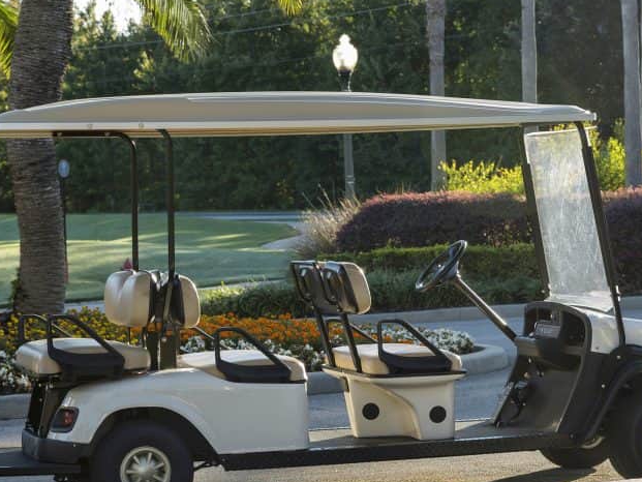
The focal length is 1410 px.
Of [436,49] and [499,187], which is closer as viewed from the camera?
[499,187]

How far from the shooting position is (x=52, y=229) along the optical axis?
1219 cm

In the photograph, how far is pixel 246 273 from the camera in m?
23.8

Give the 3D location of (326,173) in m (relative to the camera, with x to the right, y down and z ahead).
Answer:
(0.19, -2.58, 53.83)

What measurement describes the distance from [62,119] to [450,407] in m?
2.48

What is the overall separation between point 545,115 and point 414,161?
146 feet

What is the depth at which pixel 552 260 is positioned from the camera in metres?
8.09

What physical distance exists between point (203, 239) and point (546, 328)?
25.7 metres

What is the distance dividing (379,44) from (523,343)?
153 ft

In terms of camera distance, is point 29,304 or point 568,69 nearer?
point 29,304

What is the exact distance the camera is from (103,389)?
6819mm

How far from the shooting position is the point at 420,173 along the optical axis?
51.5 m

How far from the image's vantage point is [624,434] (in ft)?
24.3

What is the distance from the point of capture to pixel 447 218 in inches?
793

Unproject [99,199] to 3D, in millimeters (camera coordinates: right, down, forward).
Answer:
(-8856, -1677, 56370)

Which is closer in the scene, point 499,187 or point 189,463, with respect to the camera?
point 189,463

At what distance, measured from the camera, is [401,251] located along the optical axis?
1919 centimetres

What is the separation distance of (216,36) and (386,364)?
50342 mm

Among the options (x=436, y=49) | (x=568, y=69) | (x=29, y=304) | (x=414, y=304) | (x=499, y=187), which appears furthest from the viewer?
(x=568, y=69)

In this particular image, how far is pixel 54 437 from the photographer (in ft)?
22.3

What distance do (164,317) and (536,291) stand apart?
11531mm

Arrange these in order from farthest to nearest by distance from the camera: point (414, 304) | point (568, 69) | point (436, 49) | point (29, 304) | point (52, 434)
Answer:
point (568, 69) → point (436, 49) → point (414, 304) → point (29, 304) → point (52, 434)

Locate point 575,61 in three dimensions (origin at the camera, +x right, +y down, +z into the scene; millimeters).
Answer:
(8695, -6130, 48683)
